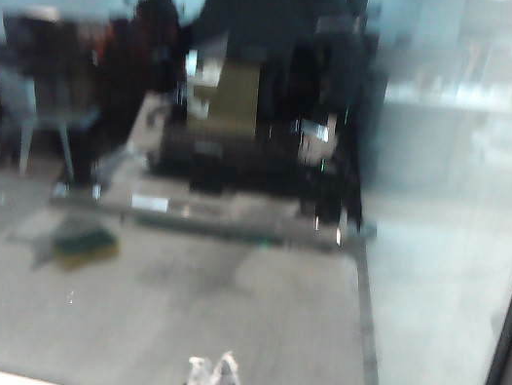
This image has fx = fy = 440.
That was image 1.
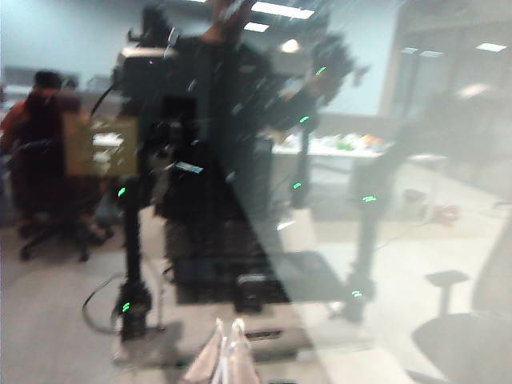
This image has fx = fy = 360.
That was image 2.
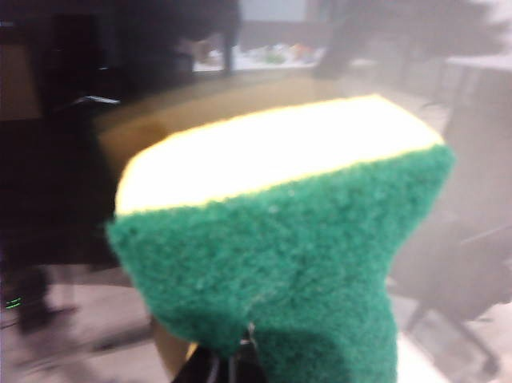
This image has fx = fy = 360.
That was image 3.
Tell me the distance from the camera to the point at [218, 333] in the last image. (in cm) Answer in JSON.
{"value_cm": 9.3}
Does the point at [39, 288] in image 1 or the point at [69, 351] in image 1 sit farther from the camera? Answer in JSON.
{"value": "point at [39, 288] in image 1"}
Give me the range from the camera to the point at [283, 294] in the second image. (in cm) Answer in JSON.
{"value_cm": 112.5}
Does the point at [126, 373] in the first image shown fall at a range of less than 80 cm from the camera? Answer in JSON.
{"value": true}
